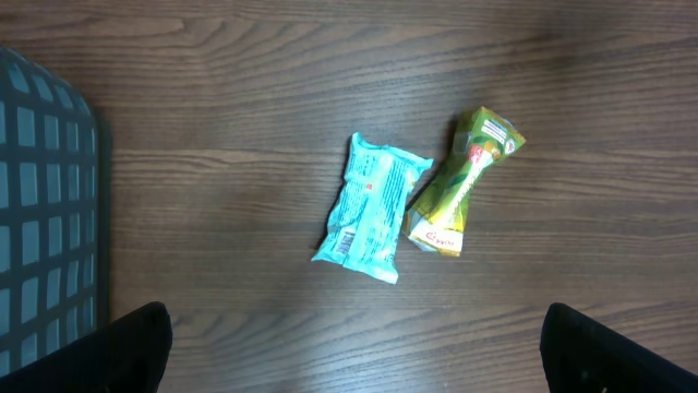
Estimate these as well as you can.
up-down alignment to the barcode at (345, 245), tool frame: down 11 centimetres
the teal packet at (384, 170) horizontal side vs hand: right
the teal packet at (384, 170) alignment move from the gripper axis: right 3 centimetres, down 5 centimetres
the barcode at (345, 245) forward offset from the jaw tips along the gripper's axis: 21 centimetres
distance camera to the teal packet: 33 centimetres
